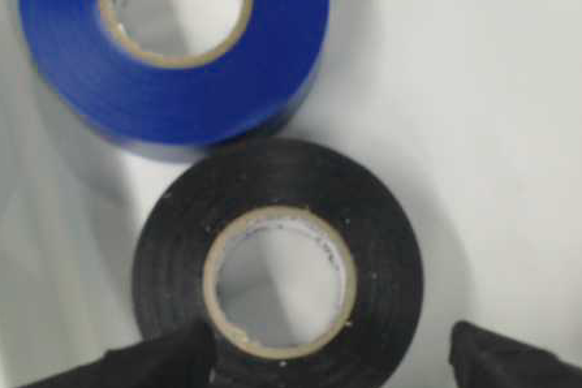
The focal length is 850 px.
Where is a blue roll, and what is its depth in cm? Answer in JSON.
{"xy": [143, 99], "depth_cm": 20.5}
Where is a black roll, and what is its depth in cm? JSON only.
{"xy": [253, 181], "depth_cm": 20.6}
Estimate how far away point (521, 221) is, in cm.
23.2
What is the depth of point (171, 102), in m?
0.205
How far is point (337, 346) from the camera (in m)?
0.206
